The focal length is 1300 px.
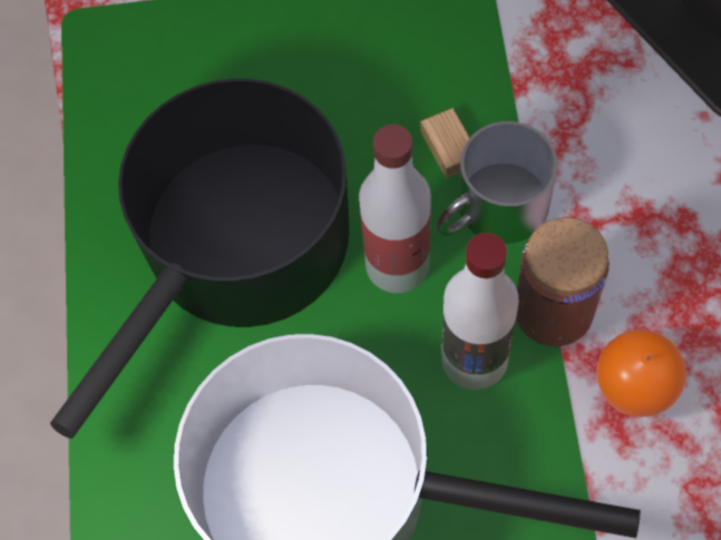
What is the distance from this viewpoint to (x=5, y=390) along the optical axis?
5.990ft

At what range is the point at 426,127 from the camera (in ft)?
4.10

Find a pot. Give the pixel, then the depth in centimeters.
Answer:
(226,216), 124.0 centimeters

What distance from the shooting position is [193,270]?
48.00 inches

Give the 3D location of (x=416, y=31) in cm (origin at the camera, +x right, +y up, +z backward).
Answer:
(5.7, 24.3, -132.2)

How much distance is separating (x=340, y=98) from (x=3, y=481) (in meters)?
0.81

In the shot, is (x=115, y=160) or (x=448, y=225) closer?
(x=448, y=225)

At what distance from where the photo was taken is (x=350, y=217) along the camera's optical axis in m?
1.24

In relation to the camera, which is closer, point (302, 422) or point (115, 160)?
point (302, 422)

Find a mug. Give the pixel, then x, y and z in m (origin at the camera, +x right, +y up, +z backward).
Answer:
(504,177), at (0.138, 0.089, -1.245)

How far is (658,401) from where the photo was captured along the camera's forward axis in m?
1.10

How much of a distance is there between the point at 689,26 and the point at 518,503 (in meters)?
0.56

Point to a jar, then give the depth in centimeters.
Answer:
(561, 281), 106.2 centimeters

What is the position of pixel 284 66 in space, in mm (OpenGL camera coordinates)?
(-77, 206, -1312)

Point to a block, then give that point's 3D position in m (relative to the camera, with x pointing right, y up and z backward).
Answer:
(446, 140), at (0.082, 0.124, -1.243)

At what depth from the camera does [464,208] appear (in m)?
1.21

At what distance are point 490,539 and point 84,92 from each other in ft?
1.97

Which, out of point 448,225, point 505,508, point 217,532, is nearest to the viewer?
point 505,508

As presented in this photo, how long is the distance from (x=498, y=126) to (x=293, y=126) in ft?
0.63

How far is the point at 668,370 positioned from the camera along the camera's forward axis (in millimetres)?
1096

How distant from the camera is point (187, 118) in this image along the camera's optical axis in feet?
3.94
